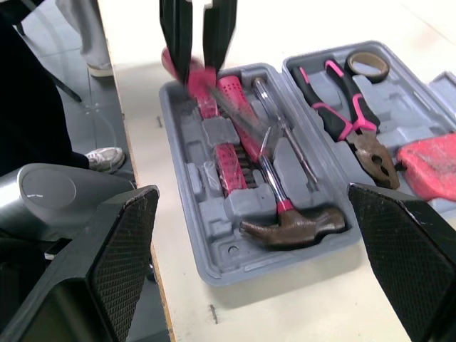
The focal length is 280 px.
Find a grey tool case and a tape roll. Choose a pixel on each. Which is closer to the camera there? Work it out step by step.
Grey tool case: pixel (414, 112), depth: about 25.4 cm
Tape roll: pixel (366, 63), depth: about 29.6 cm
Compare the depths: 25.4 < 29.6
Closer to the camera: grey tool case
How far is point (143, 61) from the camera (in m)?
0.328
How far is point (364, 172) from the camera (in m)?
0.219
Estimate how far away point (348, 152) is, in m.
0.230
